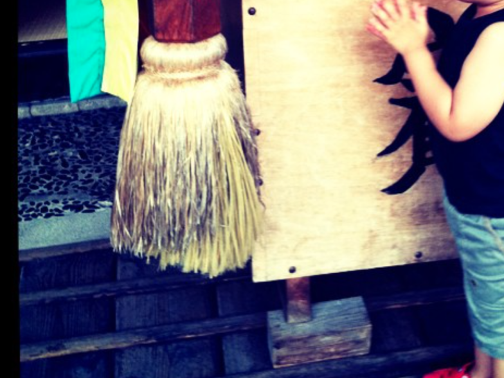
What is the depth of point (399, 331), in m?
2.037
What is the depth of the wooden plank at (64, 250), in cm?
231.0
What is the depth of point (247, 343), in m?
2.012
